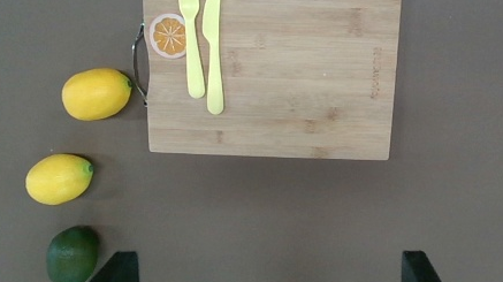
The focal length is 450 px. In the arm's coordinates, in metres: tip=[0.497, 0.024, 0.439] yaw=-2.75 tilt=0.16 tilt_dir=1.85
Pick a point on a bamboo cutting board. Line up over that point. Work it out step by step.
Bamboo cutting board: at (310, 46)
Going straight down, the gripper lands at: (296, 59)
Gap right in the picture ≈ 0.018 m
Gap up in the picture ≈ 0.017 m
Picture right, in the arm's axes = (cos(yaw), sin(yaw)) = (cos(-2.75), sin(-2.75)) = (-0.924, -0.382)
Picture up, in the arm's axes = (-sin(yaw), cos(yaw)) = (0.382, -0.924)
Move = gap right × picture right + gap up × picture up = 0.018 × (-0.924, -0.382) + 0.017 × (0.382, -0.924) = (-0.010, -0.023) m
Goal = tip + move = (0.497, 0.024) + (-0.010, -0.023) = (0.487, 0.001) m
Distance to move = √((-0.010)² + (-0.023)²) = 0.025 m
Already lined up (within 0.02 m)? 0.025 ≥ 0.02, so no
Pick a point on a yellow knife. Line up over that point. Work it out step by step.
Yellow knife: at (215, 93)
Going straight down, the gripper lands at: (296, 59)
Gap right in the picture ≈ -0.107 m
Gap up in the picture ≈ -0.042 m
Picture right, in the arm's axes = (cos(yaw), sin(yaw)) = (cos(-2.75), sin(-2.75)) = (-0.924, -0.382)
Picture up, in the arm's axes = (-sin(yaw), cos(yaw)) = (0.382, -0.924)
Move = gap right × picture right + gap up × picture up = -0.107 × (-0.924, -0.382) + (-0.042) × (0.382, -0.924) = (0.083, 0.080) m
Goal = tip + move = (0.497, 0.024) + (0.083, 0.080) = (0.580, 0.104) m
Distance to move = √(0.083² + 0.080²) = 0.115 m
Already lined up (within 0.02 m)? 0.115 ≥ 0.02, so no
